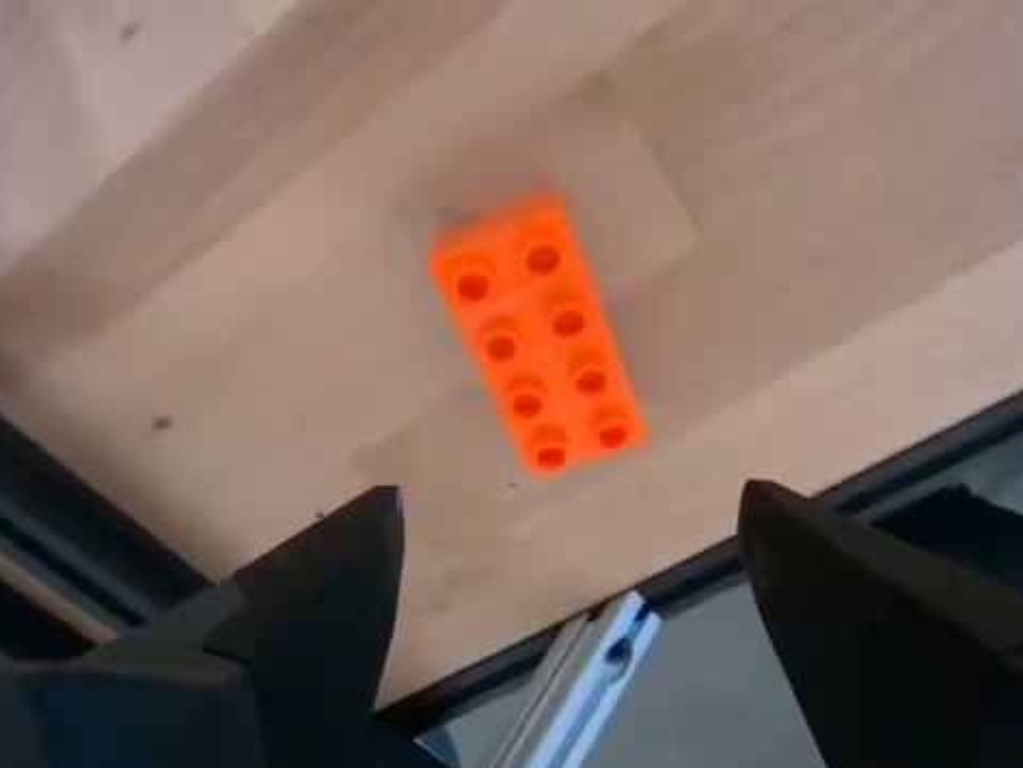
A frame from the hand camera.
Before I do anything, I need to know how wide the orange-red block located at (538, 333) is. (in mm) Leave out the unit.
31
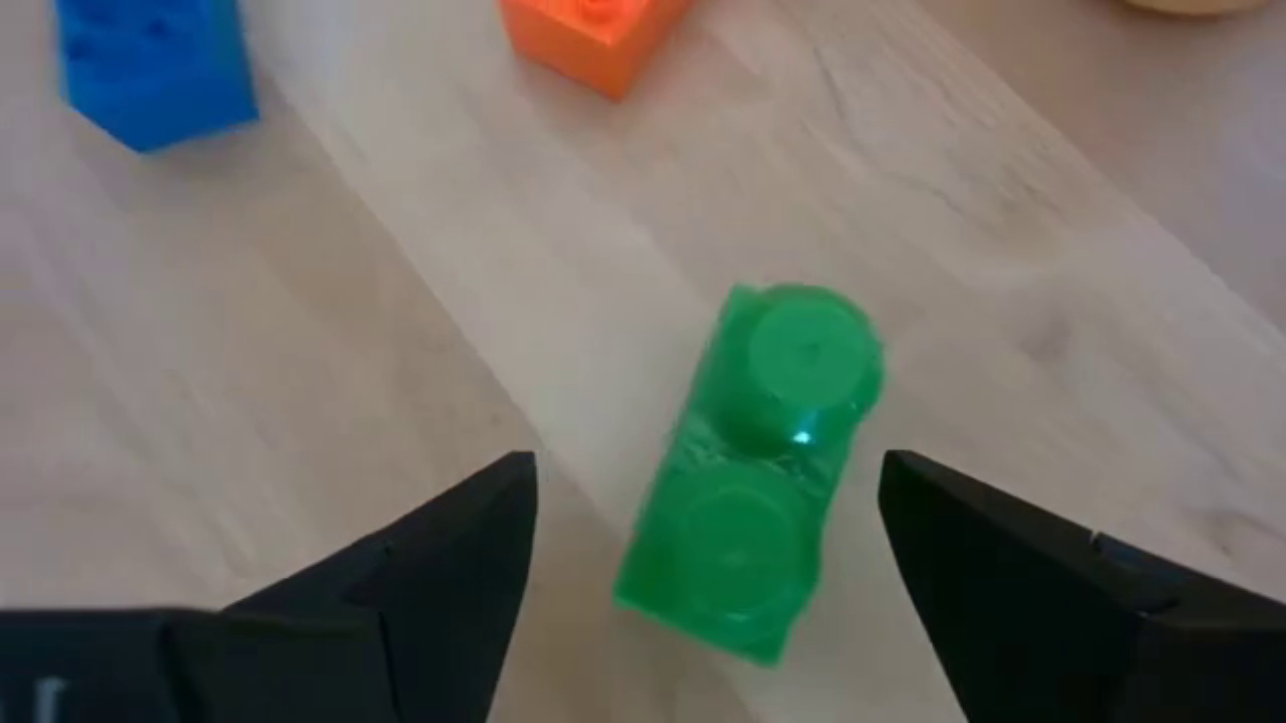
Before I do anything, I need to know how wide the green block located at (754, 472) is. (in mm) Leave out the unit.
30
